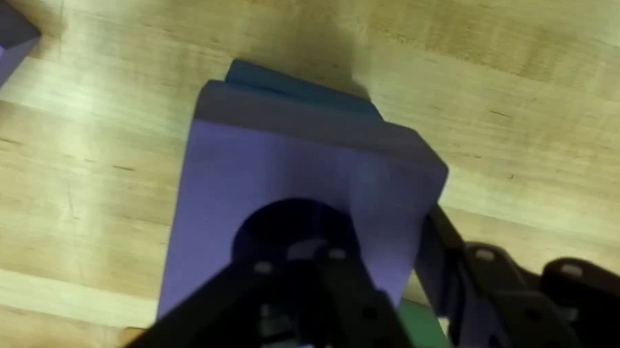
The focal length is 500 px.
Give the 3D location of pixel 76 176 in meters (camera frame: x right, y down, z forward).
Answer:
(-0.125, 0.001, 0.266)

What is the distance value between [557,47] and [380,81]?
8.8 cm

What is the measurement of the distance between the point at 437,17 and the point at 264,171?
14.5 centimetres

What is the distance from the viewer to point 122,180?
0.268 m

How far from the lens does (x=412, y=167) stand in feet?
0.476

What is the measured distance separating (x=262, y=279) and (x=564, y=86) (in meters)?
0.214

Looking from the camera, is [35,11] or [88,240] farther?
[88,240]

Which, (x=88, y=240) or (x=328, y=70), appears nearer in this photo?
(x=328, y=70)

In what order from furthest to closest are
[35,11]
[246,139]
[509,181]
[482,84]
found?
1. [509,181]
2. [482,84]
3. [35,11]
4. [246,139]

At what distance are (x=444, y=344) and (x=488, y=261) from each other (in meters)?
0.172

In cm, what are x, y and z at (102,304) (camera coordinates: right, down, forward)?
(-12.6, 7.9, 30.0)

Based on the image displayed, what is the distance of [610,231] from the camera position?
0.297 m

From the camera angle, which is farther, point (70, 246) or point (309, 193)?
point (70, 246)

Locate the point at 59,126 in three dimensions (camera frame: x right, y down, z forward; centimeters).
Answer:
(-12.9, -2.5, 25.4)

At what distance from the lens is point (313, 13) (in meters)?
0.238

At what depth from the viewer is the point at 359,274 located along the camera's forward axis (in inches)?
4.54

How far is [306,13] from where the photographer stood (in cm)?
23.8

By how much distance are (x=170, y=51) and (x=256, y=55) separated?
42 mm

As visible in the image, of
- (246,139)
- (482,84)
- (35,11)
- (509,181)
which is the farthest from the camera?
(509,181)

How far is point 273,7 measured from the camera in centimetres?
23.6

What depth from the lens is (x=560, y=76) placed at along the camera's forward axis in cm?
25.8

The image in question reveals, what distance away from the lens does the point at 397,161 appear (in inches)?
5.67

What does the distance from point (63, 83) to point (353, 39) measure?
0.474 ft
